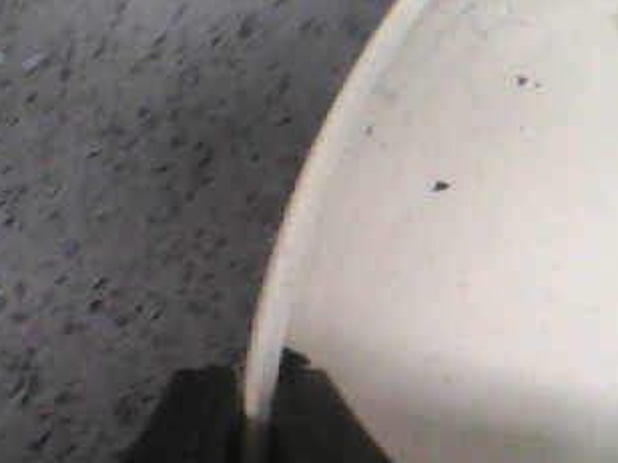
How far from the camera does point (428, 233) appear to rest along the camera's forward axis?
0.508 ft

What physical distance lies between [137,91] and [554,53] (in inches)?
3.24

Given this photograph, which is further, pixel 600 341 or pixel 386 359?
pixel 600 341

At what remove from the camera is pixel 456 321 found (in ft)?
0.522

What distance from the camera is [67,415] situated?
7.41 inches

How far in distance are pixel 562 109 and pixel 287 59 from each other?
0.063 m

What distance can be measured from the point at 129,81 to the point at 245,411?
0.334 ft

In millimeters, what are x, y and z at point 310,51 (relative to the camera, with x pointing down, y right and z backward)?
(-38, 0, -209)

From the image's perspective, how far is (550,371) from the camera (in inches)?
6.72

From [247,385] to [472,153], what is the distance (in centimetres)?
6.2

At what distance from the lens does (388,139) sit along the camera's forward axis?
5.84 inches

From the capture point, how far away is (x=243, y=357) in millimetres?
191

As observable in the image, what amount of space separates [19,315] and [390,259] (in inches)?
3.11

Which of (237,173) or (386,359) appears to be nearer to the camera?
(386,359)

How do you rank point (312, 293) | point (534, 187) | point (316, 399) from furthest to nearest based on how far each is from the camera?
1. point (534, 187)
2. point (312, 293)
3. point (316, 399)

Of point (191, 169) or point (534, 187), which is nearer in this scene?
point (534, 187)

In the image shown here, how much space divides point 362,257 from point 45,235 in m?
0.074

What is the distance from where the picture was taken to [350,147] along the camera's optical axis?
14.4cm

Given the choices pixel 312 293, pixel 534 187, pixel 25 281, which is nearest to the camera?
pixel 312 293

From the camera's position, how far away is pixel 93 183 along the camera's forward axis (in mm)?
194

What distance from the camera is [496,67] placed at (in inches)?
6.27

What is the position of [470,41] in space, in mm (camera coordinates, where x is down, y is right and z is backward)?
(-30, 25, -155)

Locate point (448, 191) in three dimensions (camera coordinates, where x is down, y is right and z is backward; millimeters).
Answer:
(-6, 22, -156)
